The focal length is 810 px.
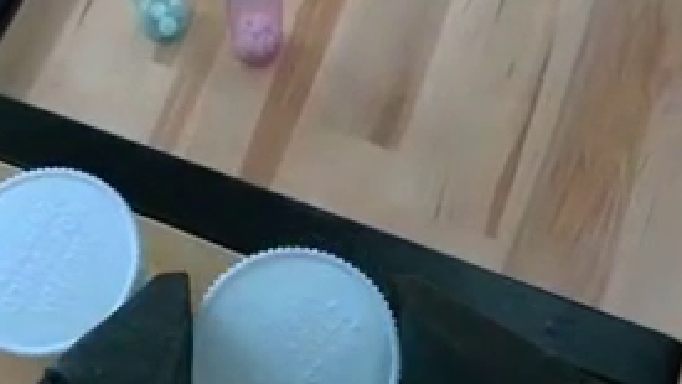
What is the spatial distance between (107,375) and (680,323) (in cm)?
28.7

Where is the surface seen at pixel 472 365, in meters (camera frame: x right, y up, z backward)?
(0.012, -0.017, -0.080)

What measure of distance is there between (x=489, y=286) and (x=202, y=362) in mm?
54

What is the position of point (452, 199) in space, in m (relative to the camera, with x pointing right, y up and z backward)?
(0.043, -0.003, -0.331)

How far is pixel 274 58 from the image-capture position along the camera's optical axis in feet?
1.14

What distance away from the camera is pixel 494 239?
1.070 feet

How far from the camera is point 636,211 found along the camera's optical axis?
33.2 centimetres

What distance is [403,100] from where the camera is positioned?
0.34 m

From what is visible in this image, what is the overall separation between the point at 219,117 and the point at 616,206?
16.3 cm

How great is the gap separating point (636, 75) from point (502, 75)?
5.4 cm

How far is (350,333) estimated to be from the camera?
10.0cm

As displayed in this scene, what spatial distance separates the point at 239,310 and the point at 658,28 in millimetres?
311

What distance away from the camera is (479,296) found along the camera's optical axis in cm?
13.3

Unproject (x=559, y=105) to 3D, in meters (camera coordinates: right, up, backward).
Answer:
(0.088, 0.036, -0.347)

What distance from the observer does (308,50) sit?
0.35m

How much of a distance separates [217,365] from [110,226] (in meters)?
0.02

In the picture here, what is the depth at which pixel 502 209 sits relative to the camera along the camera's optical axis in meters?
0.33

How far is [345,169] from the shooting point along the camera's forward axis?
0.33 m
